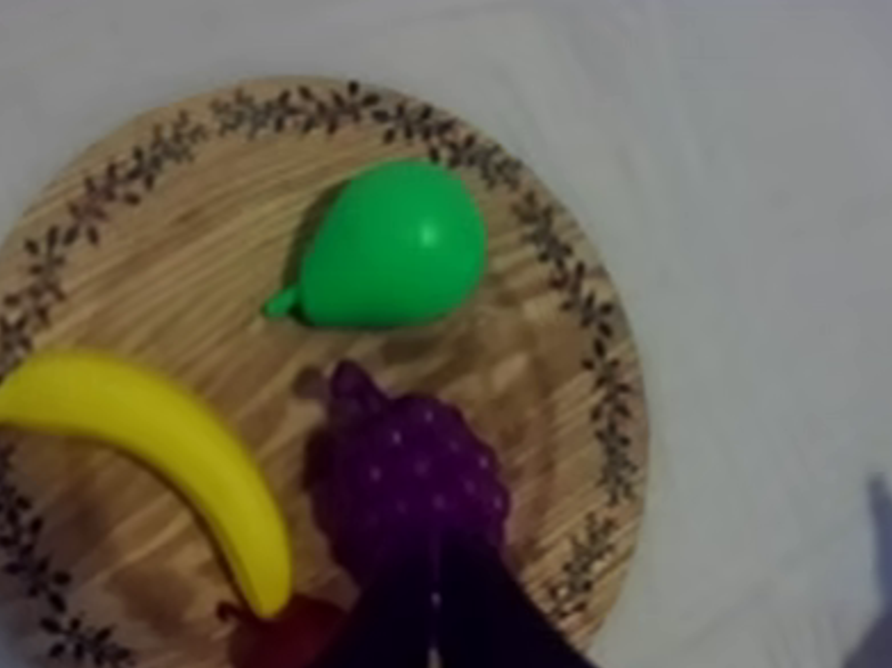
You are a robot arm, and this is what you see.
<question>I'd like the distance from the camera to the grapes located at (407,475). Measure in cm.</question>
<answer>It's 35.9 centimeters away.</answer>
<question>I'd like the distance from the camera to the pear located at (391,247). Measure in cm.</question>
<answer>It's 36.6 centimeters away.</answer>
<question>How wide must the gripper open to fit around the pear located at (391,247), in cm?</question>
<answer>Best guess: 8.1 centimeters.</answer>
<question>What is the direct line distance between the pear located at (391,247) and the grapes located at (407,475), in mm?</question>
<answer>Roughly 95 millimeters in a straight line.</answer>
